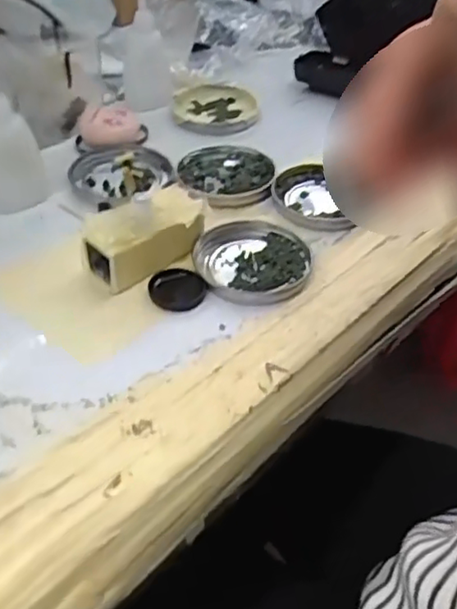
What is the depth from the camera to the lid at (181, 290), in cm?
41.6
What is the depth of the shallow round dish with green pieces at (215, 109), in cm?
60.5
